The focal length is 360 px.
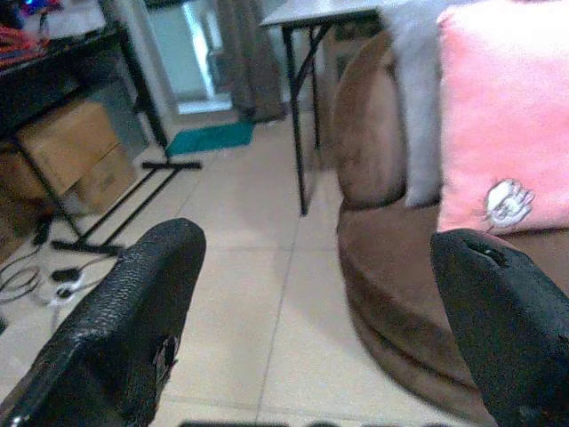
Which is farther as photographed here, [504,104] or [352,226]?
[352,226]

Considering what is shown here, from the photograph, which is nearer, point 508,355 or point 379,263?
point 508,355

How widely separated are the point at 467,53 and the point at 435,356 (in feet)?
1.71

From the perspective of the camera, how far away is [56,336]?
5.7cm

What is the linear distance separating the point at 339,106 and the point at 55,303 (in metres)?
1.16

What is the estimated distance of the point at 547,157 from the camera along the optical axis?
22.68 inches

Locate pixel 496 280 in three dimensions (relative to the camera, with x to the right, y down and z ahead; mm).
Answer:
(41, 14, 71)

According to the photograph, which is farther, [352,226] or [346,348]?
[346,348]

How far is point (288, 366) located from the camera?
36.90 inches

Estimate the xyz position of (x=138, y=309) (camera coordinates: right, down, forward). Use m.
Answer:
(-0.026, 0.017, 0.063)

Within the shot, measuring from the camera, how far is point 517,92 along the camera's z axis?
0.55m

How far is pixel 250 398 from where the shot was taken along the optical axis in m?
0.89

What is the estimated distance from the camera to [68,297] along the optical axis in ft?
4.06

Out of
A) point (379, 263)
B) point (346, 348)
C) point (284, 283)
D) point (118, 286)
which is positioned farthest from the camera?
point (284, 283)

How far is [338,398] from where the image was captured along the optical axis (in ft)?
2.80

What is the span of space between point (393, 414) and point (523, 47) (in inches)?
30.03

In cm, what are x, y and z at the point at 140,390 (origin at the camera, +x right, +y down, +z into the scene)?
(-2.7, 3.3, 6.7)

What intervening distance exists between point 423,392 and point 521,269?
0.86 meters

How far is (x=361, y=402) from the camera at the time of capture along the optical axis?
0.84 m

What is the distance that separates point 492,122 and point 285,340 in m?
0.73

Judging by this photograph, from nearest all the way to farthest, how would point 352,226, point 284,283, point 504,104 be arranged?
1. point 504,104
2. point 352,226
3. point 284,283

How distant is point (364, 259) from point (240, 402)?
0.49m

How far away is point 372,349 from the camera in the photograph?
88.9 centimetres
